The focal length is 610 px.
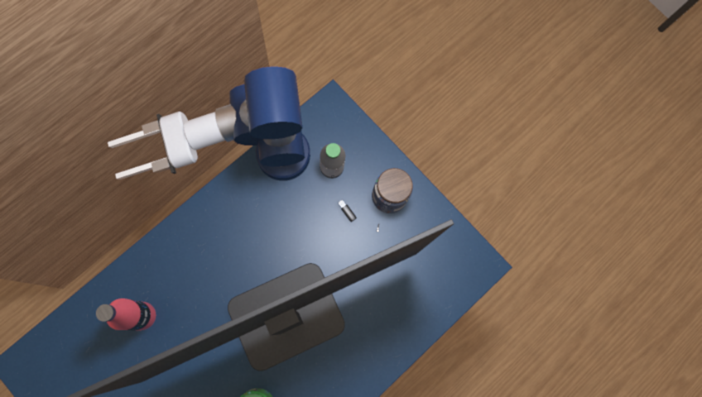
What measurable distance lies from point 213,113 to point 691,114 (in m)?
1.990

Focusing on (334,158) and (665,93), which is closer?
(334,158)

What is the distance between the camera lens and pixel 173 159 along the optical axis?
4.059 ft

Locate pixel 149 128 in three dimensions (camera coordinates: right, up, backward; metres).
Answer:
(-0.419, 0.146, -1.267)

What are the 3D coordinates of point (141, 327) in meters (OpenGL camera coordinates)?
(-0.432, -0.267, -1.254)

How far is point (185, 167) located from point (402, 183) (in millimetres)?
1036

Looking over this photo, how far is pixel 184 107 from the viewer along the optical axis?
5.599 feet

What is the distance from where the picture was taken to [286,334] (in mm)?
1308

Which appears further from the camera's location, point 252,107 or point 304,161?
point 304,161

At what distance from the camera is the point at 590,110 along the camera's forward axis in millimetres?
2372

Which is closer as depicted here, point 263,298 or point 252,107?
point 252,107

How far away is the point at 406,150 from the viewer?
230.2cm

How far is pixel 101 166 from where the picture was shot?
162.8 cm

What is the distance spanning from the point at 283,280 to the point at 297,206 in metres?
0.171

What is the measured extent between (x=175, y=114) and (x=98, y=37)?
20.4cm

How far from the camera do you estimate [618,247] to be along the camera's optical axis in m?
2.260

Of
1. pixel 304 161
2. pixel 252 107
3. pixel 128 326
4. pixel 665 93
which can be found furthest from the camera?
pixel 665 93

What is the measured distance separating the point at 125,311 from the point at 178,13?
0.646m

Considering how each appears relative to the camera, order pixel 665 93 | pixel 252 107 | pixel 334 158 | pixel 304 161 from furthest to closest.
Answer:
pixel 665 93 > pixel 304 161 > pixel 334 158 > pixel 252 107

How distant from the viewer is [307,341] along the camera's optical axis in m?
1.307

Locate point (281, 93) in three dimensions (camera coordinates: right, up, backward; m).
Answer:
(-0.120, 0.180, -1.046)

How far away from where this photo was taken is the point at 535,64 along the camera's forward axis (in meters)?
2.403

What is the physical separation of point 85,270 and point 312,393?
121.9 centimetres
